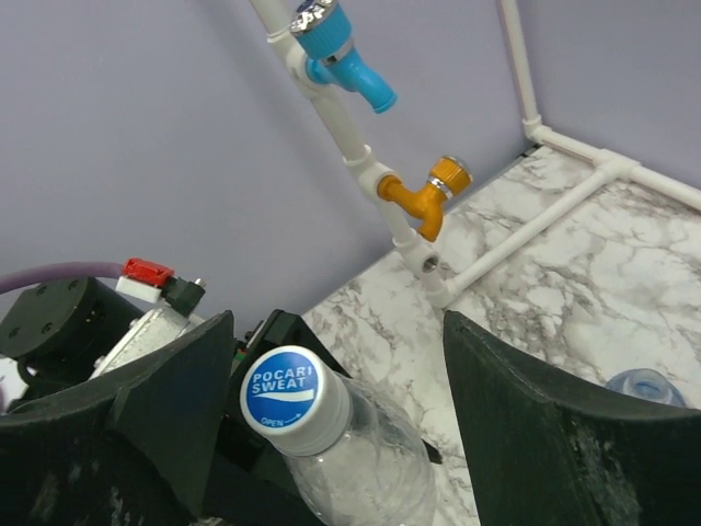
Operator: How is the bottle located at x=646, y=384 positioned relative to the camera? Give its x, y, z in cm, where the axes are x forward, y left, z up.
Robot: 33.3, -23.0, -9.3
